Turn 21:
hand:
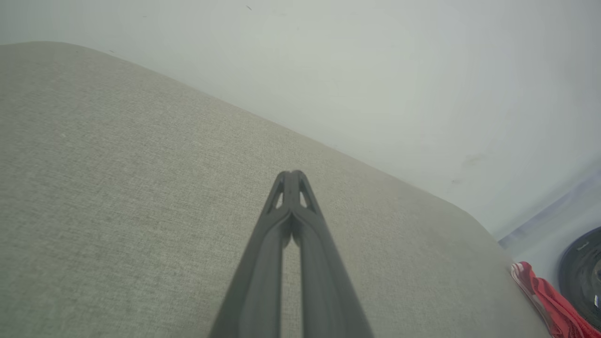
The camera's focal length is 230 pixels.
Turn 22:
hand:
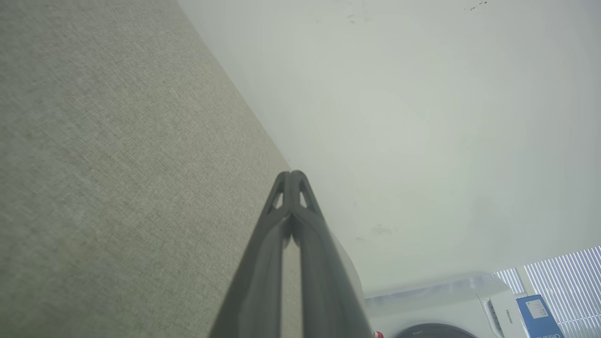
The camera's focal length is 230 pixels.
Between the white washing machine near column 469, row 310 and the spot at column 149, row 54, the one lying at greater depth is the white washing machine near column 469, row 310.
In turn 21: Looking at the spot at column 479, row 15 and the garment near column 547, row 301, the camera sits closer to the garment near column 547, row 301.
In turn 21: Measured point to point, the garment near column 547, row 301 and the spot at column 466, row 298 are 9 inches apart.
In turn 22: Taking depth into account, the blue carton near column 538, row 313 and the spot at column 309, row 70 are 56 inches apart.
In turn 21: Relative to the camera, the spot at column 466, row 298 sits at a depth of 12 inches.
